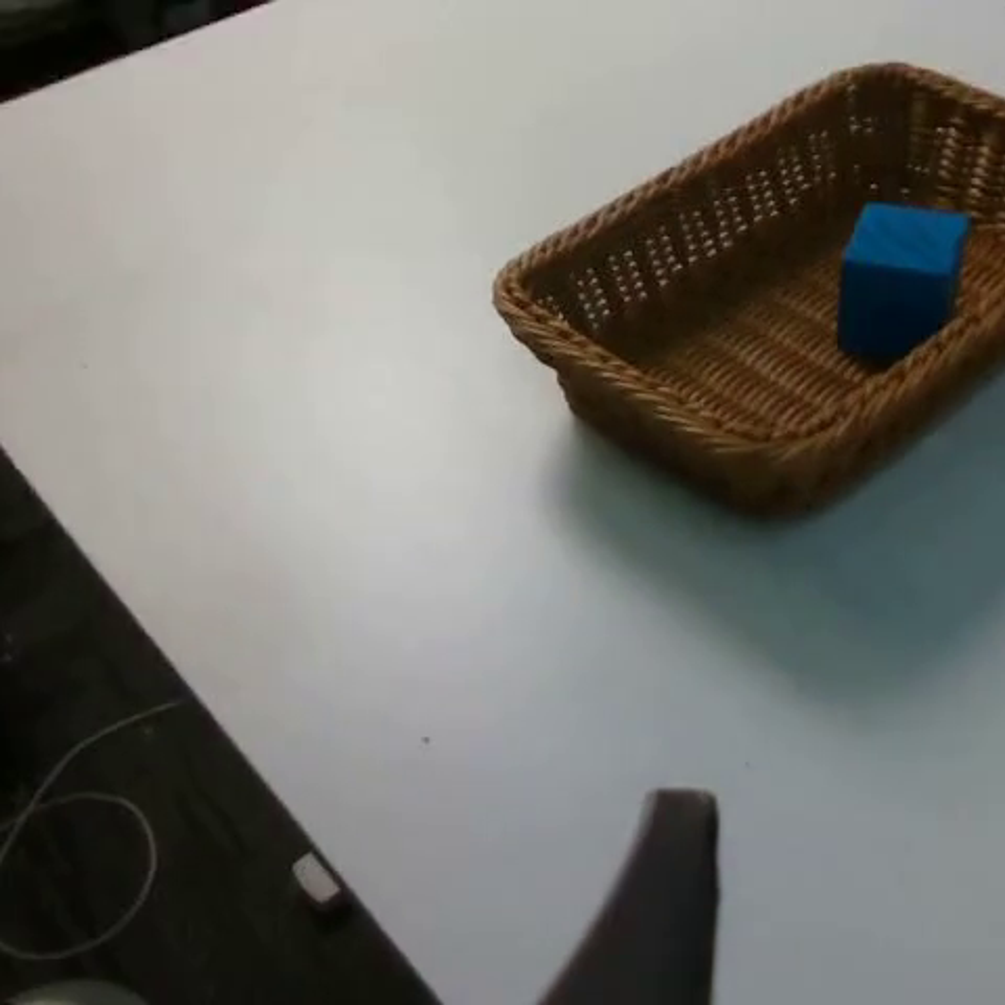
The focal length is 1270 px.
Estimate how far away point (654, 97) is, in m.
0.837
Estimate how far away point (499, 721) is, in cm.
48.9
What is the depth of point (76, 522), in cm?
57.6
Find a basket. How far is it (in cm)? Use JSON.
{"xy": [631, 377], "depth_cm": 52.8}
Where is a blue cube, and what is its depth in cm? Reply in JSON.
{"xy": [901, 275], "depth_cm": 58.4}
